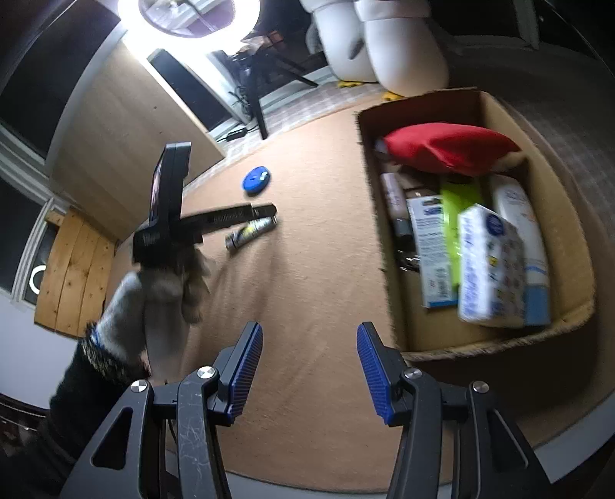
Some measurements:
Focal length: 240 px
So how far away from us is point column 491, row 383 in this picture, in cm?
Maybe 13.5 cm.
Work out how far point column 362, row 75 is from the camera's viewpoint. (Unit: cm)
Roughly 33.2 cm.
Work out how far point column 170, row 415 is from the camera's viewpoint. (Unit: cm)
6.0 cm or so.
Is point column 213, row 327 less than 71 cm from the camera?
Yep.
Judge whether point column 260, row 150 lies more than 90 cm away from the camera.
Nope.
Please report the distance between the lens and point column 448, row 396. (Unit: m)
It's about 0.065 m away.
